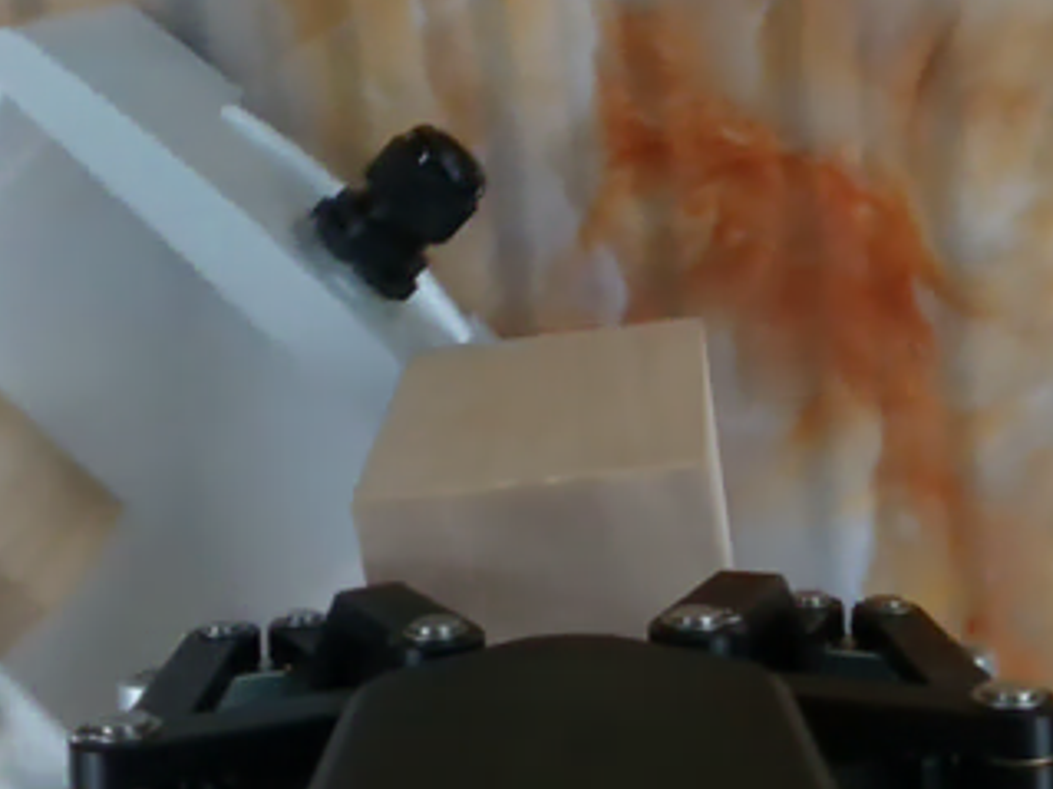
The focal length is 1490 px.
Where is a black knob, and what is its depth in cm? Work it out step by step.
Pixel: (391, 216)
Edge pixels: (351, 265), (459, 145)
Size in the image = √((459 - 351)² + (265 - 145)²) = 161 px
Actual size ≈ 3.6 cm
Depth = focal length × actual size / size in the image = 1490 × 3.6 / 161 = 33.3 cm
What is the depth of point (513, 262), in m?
0.415
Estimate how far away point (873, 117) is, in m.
0.406
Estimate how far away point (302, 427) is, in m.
0.422
